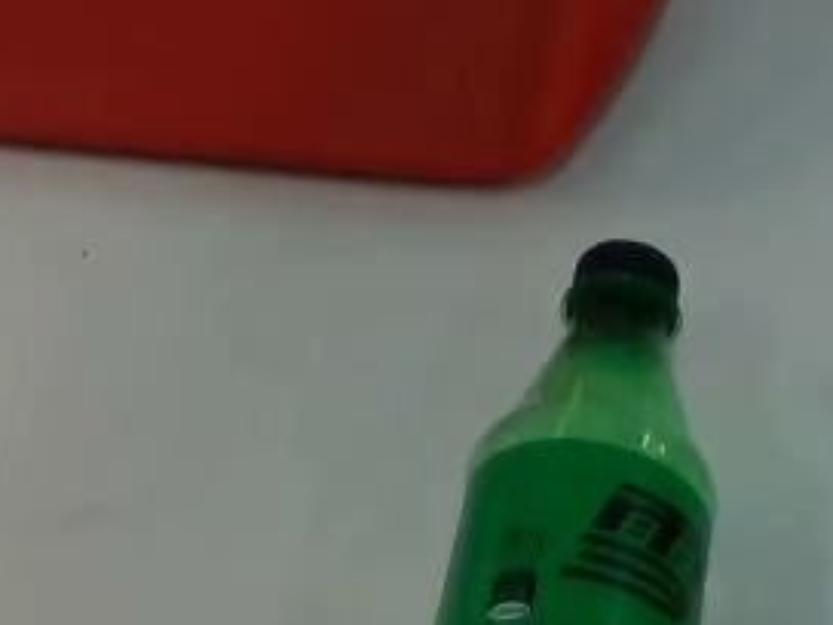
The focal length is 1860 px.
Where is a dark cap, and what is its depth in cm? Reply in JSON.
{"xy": [626, 280], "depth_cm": 48.3}
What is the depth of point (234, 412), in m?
0.513
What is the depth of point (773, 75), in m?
0.605
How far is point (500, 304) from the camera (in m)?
0.538
